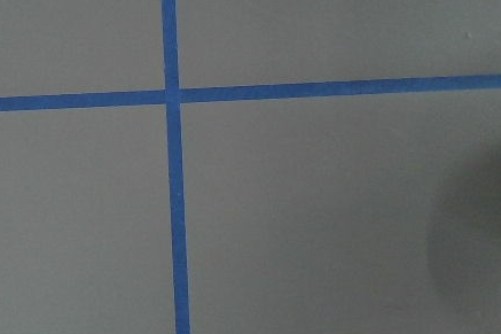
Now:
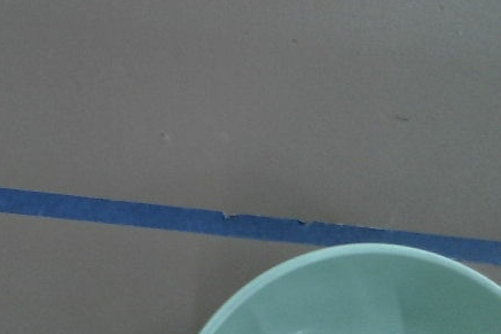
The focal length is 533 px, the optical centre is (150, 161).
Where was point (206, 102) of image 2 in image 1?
[480, 10]
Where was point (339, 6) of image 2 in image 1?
out of view
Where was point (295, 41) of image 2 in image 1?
out of view
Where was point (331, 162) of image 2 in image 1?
out of view
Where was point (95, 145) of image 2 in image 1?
[419, 46]
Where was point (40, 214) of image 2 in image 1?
[394, 91]
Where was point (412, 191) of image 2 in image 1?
out of view
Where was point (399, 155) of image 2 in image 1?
out of view
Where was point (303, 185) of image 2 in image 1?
out of view
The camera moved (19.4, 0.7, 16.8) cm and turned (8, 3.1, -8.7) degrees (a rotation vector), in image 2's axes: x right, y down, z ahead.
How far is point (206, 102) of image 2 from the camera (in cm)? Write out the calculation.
In image 1: (480, 10)
Lens distortion: small
With the camera's turn undone = (480, 10) rotated by (-8, -3.1, 8.7) degrees = (447, 137)
Disparity in x = 447 - 206 = 241 px
Pixels from centre = 447 - 150 = 297 px
Depth = (focal length * move right - pixels from centre * move ahead) / disparity = (533 * 19.4 - 297 * 16.8) / 241 = (10340.2 - 4989.6) / 241 = 5350.6 / 241 = 22.2 cm
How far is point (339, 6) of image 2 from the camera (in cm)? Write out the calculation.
In image 1: out of view, so can't triangulate
Depth ≈ 23.1 cm
